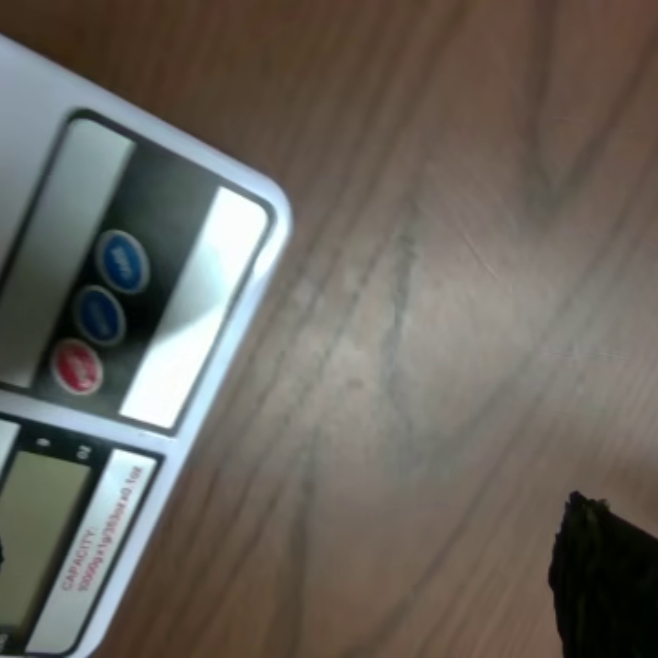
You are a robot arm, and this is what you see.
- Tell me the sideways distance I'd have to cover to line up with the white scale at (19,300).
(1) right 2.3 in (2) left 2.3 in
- 2
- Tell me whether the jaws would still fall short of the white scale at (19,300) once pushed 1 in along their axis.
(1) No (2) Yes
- 2
